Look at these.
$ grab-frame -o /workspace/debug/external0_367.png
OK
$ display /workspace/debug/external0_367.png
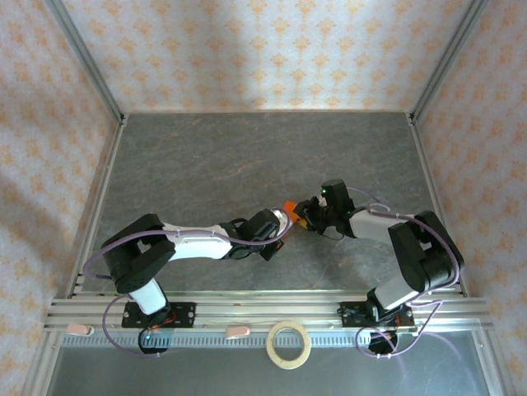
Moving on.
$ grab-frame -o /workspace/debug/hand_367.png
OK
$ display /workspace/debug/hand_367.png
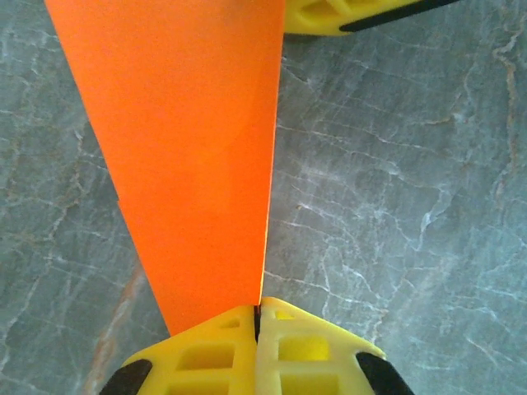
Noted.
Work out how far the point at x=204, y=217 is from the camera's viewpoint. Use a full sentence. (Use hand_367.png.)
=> The point at x=204, y=217 is at a depth of 11.2 cm.
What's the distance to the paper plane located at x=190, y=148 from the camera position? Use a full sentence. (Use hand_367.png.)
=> The distance between the lens and the paper plane located at x=190, y=148 is 11.5 cm.
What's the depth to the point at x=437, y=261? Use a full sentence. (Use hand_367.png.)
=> Looking through the camera, the point at x=437, y=261 is about 11.5 cm away.
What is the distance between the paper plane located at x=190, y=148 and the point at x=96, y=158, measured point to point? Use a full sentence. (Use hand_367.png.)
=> The paper plane located at x=190, y=148 and the point at x=96, y=158 sit about 3.4 cm from each other.
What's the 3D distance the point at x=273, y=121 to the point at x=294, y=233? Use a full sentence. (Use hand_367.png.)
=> In the real scene, the point at x=273, y=121 and the point at x=294, y=233 are separated by 4.2 cm, point to point.
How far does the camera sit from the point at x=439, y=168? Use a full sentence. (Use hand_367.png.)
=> The point at x=439, y=168 lies at roughly 12.2 cm from the camera.
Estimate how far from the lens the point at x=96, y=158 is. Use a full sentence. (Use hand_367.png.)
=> The camera sees the point at x=96, y=158 at a depth of 11.5 cm.
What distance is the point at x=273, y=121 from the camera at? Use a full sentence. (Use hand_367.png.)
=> The estimated depth of the point at x=273, y=121 from the camera is 12.0 cm.
